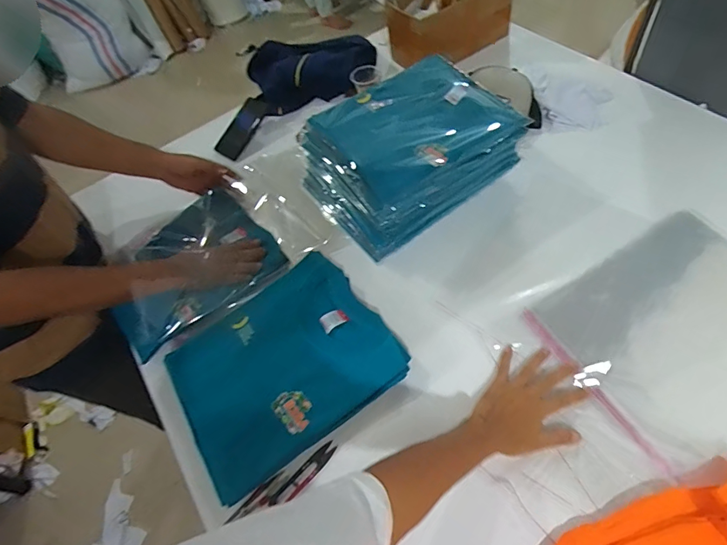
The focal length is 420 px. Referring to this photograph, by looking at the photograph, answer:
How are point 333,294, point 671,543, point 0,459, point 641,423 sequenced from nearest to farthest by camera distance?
point 671,543 → point 641,423 → point 333,294 → point 0,459

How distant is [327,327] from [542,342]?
14.00 inches

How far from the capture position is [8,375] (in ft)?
2.793

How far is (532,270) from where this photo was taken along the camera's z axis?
0.753m

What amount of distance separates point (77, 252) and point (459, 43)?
98.4 cm

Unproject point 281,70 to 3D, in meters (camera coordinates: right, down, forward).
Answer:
(-0.199, -0.500, 1.064)

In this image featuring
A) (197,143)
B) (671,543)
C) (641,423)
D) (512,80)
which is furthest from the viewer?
(197,143)

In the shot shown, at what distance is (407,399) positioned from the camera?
2.175 ft

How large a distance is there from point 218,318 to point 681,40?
41.86 inches

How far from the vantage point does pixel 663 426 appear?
570 mm

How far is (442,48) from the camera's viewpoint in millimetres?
1059

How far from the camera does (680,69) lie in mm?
840

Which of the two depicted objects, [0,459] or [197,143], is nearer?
[197,143]

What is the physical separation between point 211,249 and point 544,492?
716 mm

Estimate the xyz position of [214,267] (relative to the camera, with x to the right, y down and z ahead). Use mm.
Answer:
(-284, -9, 841)

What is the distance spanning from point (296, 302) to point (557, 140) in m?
0.652

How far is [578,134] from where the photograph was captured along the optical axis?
0.884 metres

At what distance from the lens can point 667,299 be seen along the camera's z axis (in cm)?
65.9

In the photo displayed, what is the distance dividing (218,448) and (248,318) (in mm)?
222

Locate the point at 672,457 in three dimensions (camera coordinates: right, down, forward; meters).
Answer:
(0.421, 0.252, 0.546)

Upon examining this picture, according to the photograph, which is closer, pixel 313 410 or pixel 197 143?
pixel 313 410

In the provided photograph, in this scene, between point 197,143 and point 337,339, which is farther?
point 197,143

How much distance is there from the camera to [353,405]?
667mm
